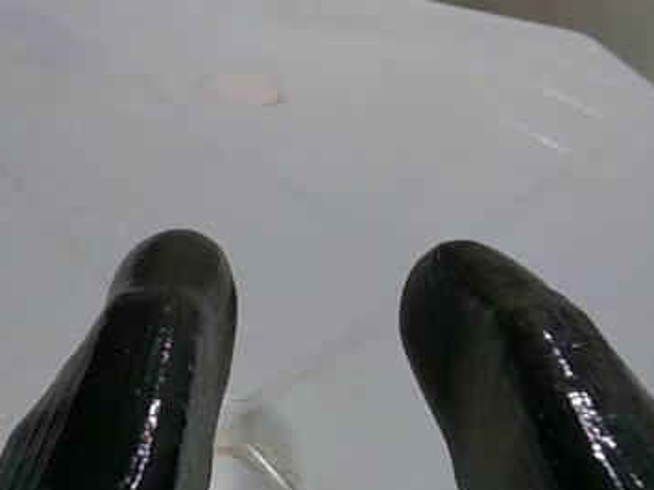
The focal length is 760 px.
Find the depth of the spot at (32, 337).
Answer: About 21.0 cm.
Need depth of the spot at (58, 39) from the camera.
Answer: Roughly 43.3 cm from the viewpoint.
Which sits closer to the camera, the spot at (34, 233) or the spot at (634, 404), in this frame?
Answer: The spot at (634, 404) is nearer the lens.
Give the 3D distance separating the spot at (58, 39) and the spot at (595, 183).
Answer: About 33.1 cm.
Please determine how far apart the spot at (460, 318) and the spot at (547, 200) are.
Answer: About 33.5 cm apart.
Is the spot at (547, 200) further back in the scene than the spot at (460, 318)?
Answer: Yep
